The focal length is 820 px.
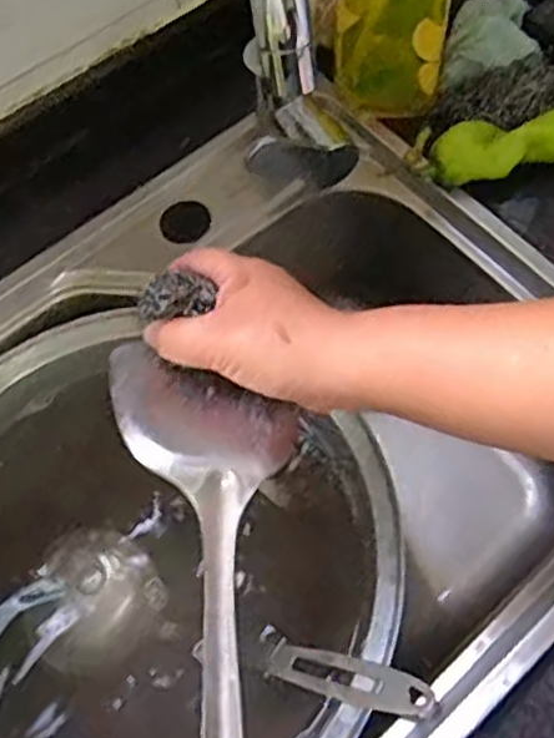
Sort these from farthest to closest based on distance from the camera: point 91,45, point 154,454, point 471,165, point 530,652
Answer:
1. point 91,45
2. point 471,165
3. point 530,652
4. point 154,454

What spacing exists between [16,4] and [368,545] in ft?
1.483

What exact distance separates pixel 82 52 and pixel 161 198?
14.3 cm

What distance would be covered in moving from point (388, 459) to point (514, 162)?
24.6 cm

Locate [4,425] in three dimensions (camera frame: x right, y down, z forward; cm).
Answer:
(-20.7, 4.1, 66.0)

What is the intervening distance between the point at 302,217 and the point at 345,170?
50 mm

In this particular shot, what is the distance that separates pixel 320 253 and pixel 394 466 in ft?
0.650

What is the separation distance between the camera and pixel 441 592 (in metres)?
0.498

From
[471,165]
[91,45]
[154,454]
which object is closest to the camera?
[154,454]

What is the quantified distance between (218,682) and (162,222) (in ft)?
1.177

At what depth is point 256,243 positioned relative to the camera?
642 millimetres

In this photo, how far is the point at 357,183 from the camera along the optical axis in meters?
0.638

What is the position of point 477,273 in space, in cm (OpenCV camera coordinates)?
(15.1, -7.2, 60.6)

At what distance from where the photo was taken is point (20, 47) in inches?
24.33

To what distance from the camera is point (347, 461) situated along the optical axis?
0.512m

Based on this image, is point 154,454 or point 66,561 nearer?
point 154,454

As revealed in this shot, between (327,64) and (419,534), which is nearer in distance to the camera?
(419,534)

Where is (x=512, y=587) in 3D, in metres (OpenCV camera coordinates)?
(0.138, 0.126, 0.491)

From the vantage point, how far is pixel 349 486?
20.19 inches

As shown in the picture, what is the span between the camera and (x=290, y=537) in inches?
20.09

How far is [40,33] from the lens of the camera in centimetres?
61.9

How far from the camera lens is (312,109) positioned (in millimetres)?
566

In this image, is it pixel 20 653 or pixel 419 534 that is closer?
pixel 419 534
